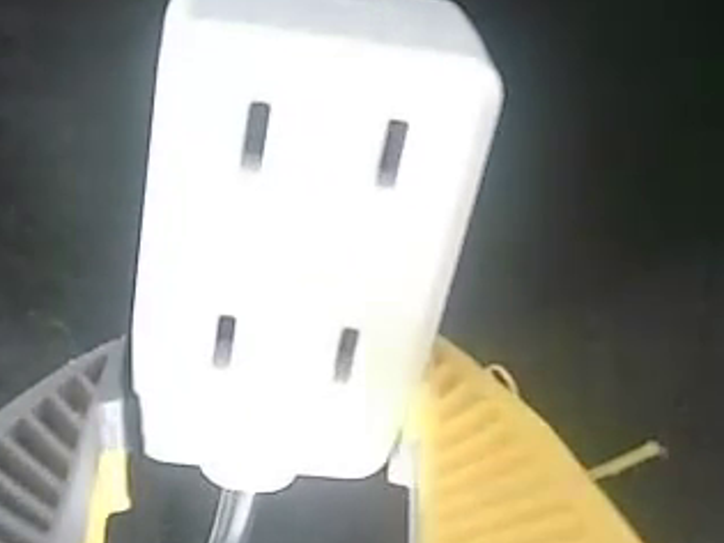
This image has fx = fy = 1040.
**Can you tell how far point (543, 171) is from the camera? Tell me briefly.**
Around 0.119 metres.

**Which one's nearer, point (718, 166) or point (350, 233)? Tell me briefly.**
point (350, 233)

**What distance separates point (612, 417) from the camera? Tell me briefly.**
Estimated at 0.142 metres.

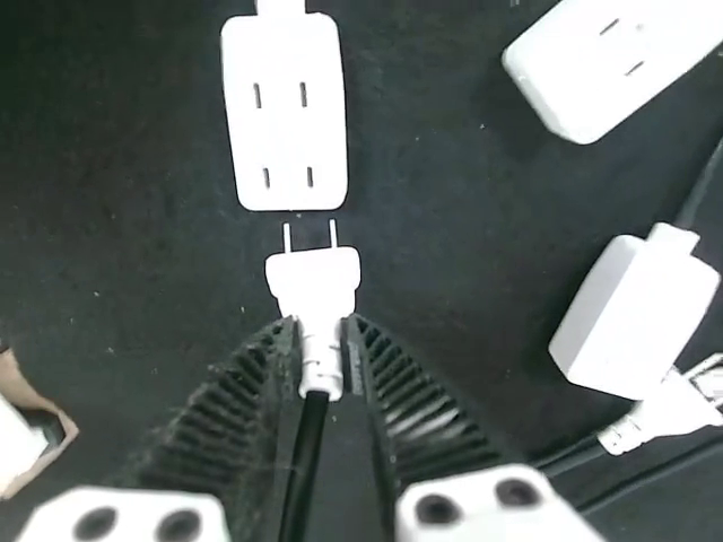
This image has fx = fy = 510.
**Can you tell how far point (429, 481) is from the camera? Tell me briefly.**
Around 0.080 metres.

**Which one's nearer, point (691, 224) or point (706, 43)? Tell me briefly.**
point (706, 43)

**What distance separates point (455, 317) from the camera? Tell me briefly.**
Estimated at 0.180 metres.

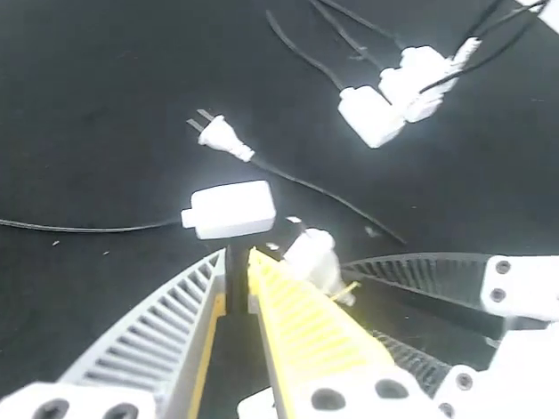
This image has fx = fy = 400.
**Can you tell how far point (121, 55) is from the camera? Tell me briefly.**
Around 0.359 metres.

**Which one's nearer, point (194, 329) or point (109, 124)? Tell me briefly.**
point (194, 329)

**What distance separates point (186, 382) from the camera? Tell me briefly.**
Estimated at 0.086 metres.

